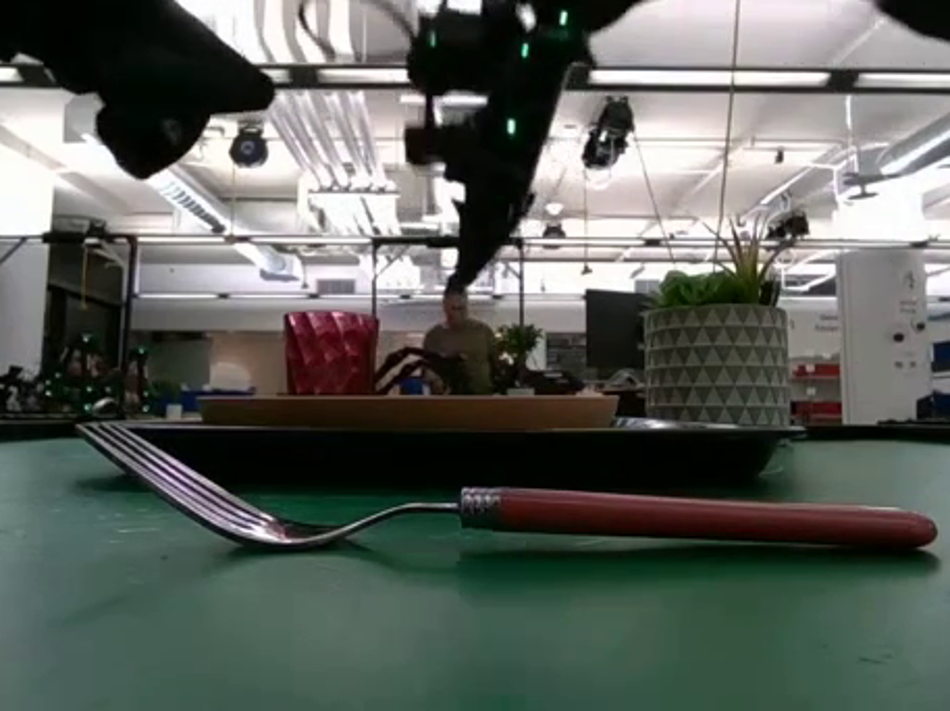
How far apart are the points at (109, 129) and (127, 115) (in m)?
0.044
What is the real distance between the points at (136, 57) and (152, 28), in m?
0.023
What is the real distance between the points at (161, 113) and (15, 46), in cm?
7.1
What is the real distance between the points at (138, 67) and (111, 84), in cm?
4.0
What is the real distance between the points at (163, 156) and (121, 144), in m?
0.037
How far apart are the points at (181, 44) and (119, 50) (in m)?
0.027
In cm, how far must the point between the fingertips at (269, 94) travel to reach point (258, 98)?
0.7
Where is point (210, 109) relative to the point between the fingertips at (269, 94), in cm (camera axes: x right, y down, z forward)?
-2.9, 0.5, 0.5
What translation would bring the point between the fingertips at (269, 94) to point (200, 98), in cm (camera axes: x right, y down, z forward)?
-3.2, 0.2, -0.2
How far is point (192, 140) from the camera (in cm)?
41.0
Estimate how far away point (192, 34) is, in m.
0.310
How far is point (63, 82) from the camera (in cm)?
33.2
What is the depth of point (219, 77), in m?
0.309
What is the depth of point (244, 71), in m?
0.314
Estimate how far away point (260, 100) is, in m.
0.316
